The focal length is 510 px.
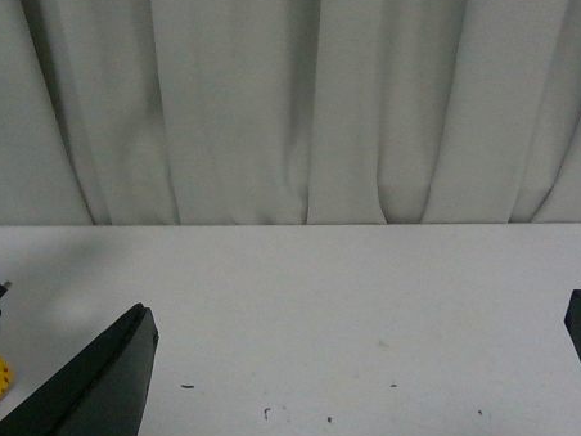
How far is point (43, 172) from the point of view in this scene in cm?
53.3

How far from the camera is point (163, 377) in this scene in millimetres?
408

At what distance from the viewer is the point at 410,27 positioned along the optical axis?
0.424m

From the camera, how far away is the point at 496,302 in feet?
1.547

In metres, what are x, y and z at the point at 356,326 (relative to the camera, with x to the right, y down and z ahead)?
(0.058, 0.094, 0.451)

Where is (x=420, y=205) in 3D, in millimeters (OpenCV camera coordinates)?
(142, -14, 556)

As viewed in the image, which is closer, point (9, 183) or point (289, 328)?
point (289, 328)

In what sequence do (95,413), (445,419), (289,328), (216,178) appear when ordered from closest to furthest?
1. (95,413)
2. (445,419)
3. (289,328)
4. (216,178)

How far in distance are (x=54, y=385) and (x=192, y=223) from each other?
19.79 inches

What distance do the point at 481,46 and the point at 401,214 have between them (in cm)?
20.8

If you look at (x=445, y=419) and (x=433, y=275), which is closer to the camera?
(x=445, y=419)

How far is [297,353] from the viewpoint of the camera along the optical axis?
42.6 cm

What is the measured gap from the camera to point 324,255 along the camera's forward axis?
0.532m

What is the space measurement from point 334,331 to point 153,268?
0.197m

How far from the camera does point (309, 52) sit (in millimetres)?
443

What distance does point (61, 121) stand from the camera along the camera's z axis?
20.05 inches

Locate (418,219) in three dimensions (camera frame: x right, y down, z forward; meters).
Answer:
(0.143, 0.001, 0.572)

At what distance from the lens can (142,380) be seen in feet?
0.315

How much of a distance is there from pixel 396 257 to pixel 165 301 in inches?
9.18

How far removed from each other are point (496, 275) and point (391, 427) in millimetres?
209

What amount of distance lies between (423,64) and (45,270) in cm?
41.7

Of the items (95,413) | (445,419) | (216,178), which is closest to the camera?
(95,413)

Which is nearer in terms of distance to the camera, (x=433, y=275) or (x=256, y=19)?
(x=256, y=19)
